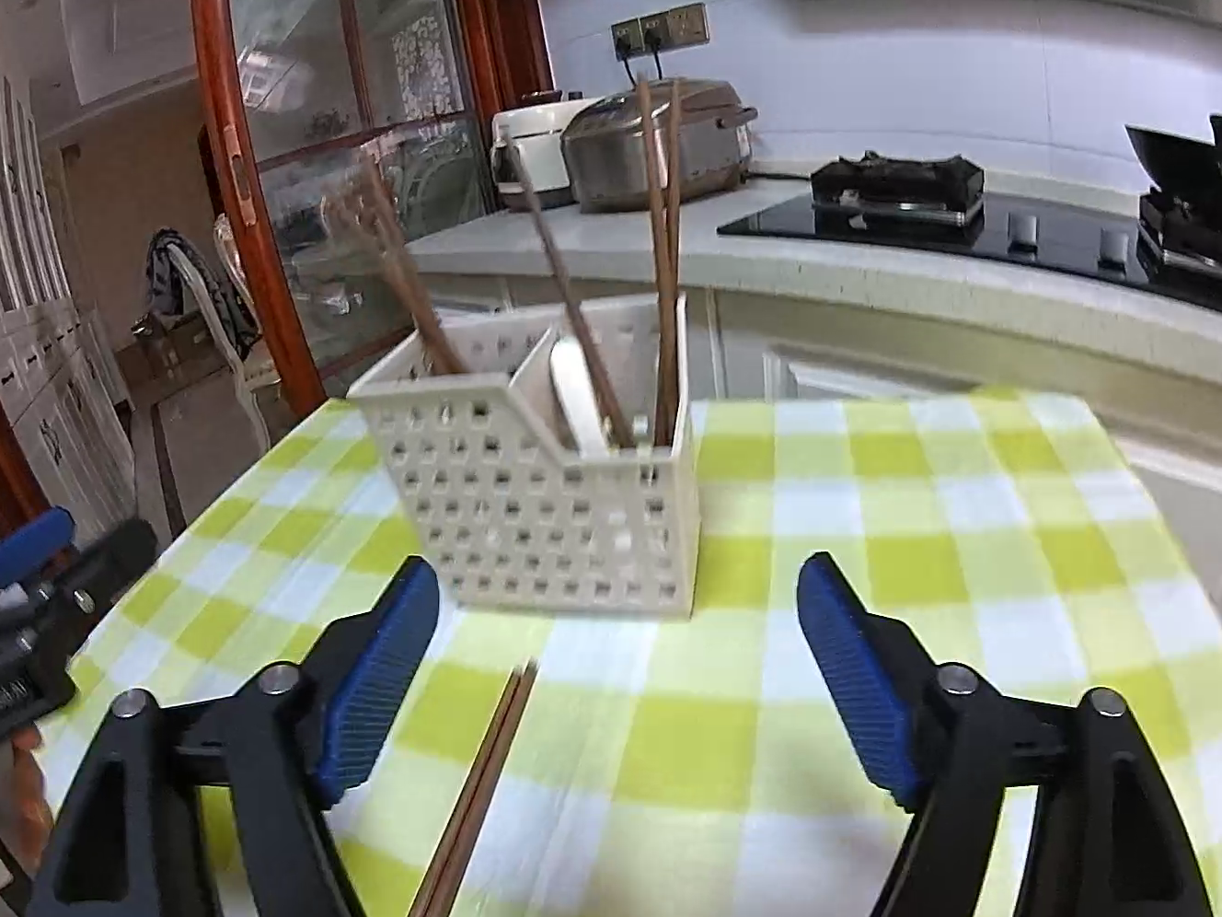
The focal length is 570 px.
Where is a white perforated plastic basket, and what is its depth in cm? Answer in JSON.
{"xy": [520, 520], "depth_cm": 26.6}
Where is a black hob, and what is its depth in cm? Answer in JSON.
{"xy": [1066, 234], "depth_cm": 47.8}
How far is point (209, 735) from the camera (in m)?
0.061
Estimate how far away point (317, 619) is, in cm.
31.9
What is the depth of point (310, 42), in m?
0.937
